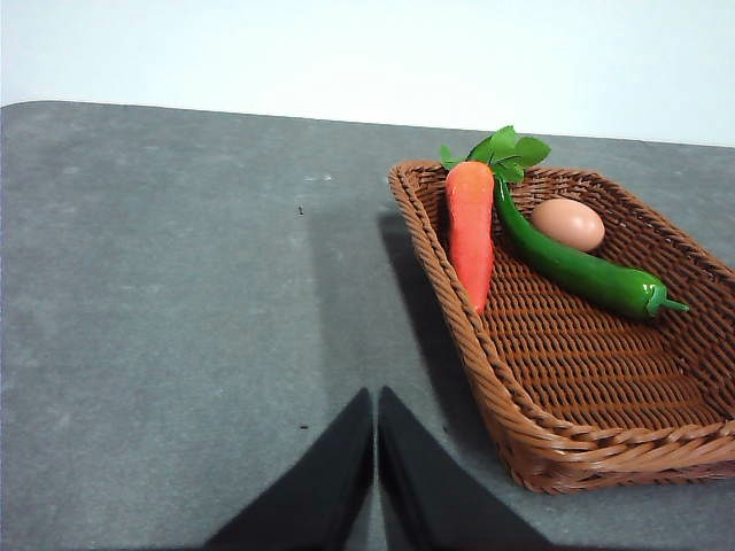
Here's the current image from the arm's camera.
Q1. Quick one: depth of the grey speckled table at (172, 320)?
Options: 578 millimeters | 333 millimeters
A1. 333 millimeters

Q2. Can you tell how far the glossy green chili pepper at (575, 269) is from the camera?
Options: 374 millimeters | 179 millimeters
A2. 374 millimeters

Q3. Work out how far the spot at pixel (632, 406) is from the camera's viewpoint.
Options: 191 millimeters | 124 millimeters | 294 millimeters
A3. 294 millimeters

